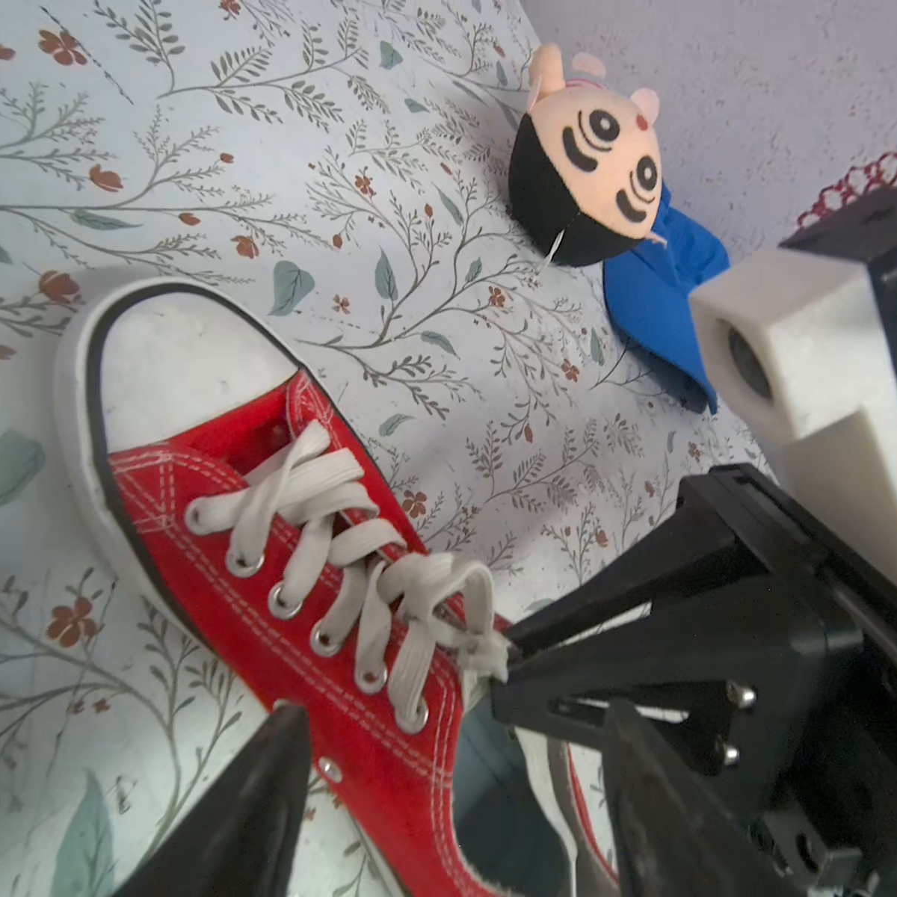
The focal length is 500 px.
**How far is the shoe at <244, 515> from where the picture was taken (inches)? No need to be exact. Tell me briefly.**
The depth is 6 inches.

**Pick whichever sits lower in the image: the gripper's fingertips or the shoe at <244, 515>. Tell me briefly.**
In the image, the gripper's fingertips appear lower than the shoe at <244, 515>.

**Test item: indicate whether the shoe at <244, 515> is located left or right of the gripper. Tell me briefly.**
Left, that's it.

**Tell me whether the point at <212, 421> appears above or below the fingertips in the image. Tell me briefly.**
In the image, the point at <212, 421> is above the fingertips.

